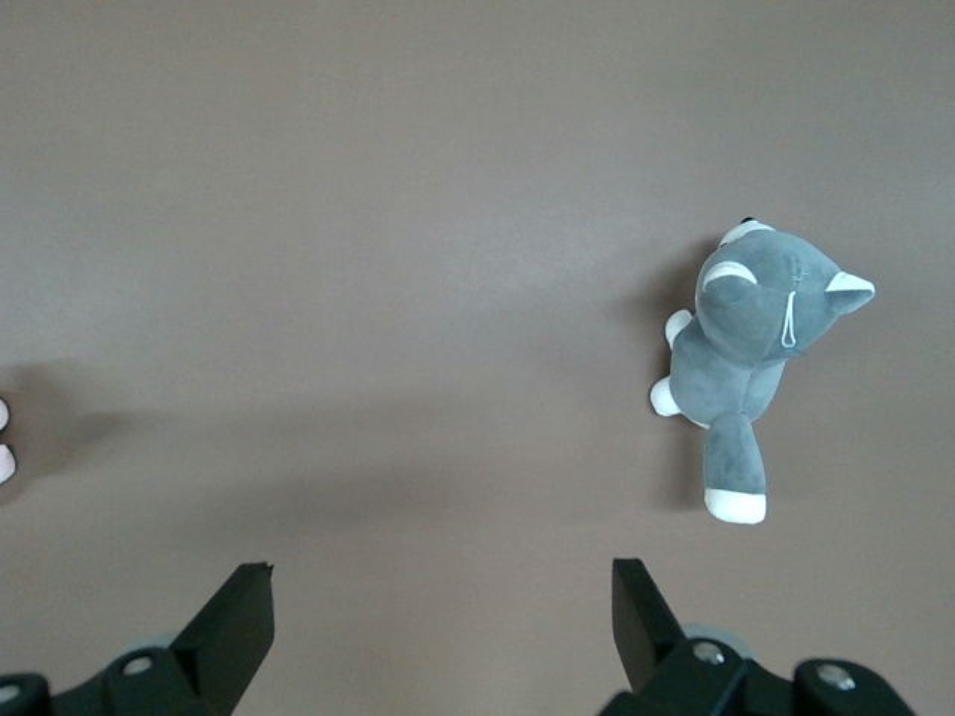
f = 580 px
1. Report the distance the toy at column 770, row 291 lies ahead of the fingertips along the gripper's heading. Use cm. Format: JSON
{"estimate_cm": 30.8}
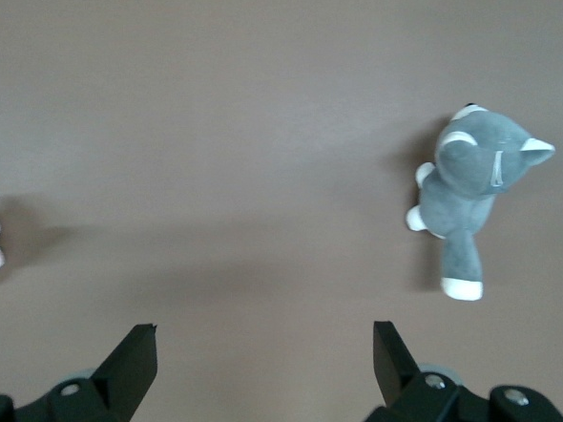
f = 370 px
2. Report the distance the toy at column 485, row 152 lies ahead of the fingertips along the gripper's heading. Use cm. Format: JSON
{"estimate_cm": 30.3}
